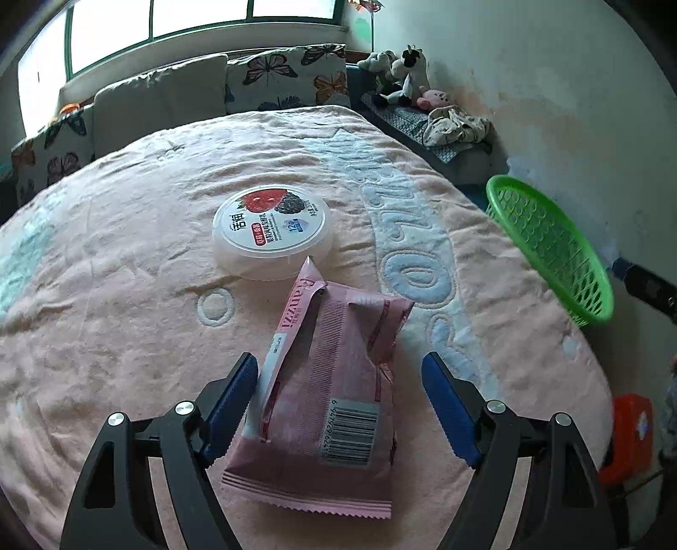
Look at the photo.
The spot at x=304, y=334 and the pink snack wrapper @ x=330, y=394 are 29 millimeters apart.
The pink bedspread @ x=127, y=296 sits 144 millimeters from the camera.
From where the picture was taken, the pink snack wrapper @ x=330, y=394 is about 104 millimeters away.
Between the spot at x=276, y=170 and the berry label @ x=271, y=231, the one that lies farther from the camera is the spot at x=276, y=170.
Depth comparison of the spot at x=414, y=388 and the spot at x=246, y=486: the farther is the spot at x=414, y=388.
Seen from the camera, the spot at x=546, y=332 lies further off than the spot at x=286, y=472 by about 83 millimeters.
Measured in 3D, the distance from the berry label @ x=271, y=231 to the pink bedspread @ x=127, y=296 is 119 millimeters.
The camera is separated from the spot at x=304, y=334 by 115 millimeters.
